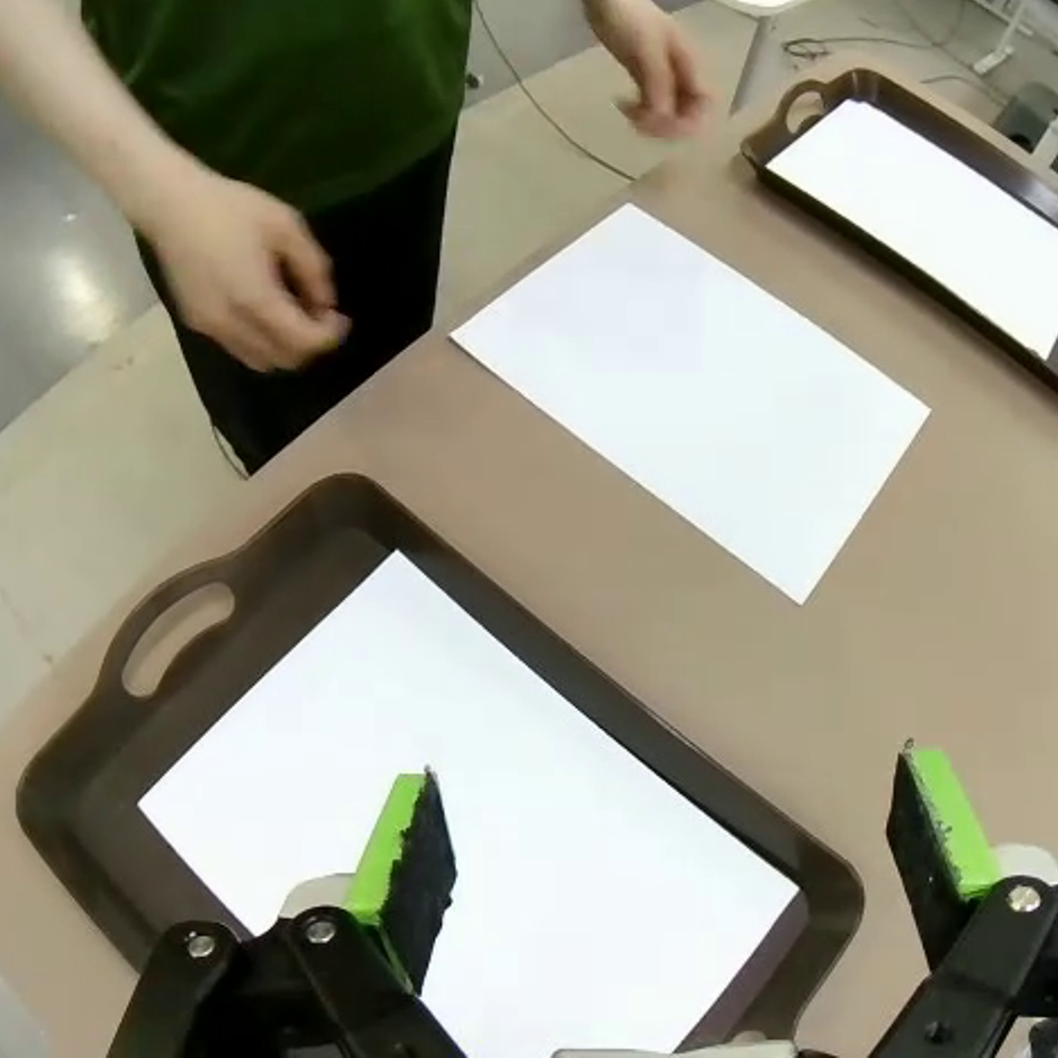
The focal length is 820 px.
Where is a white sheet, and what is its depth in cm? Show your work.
Location: (709, 391)
Edges: (545, 266), (864, 506)
Apparent size = √((864 - 545)² + (506 - 266)²) = 399 px
Actual size ≈ 29.1 cm
Depth = focal length × actual size / apparent size = 820 × 29.1 / 399 = 59.8 cm
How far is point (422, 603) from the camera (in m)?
0.450
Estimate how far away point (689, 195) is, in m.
0.659
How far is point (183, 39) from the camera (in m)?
0.426
